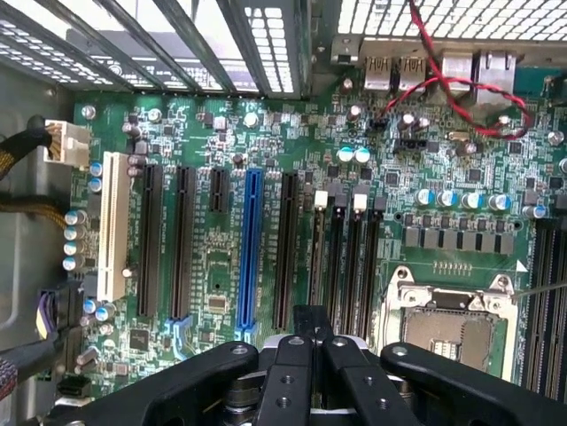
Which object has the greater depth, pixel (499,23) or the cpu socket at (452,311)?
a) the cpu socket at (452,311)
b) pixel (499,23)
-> a
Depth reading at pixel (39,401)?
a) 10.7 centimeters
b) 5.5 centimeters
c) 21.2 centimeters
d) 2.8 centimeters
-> c
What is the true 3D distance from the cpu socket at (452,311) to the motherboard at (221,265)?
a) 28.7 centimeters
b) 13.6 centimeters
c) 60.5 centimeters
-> b
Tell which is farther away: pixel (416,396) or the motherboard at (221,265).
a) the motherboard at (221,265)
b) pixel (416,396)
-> a
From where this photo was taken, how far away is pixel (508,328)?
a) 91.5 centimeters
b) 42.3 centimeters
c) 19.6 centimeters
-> c
